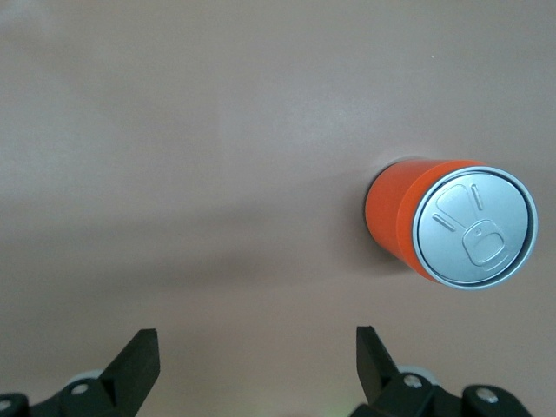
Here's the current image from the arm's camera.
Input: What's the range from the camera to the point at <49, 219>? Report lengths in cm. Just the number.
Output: 63.3
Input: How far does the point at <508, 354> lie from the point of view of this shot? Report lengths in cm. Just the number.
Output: 68.6
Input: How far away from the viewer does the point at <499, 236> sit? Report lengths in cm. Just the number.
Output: 43.8
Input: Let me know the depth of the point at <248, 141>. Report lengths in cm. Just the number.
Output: 61.5
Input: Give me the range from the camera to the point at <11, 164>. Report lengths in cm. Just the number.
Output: 61.6
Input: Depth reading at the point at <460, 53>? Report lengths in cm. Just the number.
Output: 59.4
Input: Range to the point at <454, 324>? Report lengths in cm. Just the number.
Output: 67.5
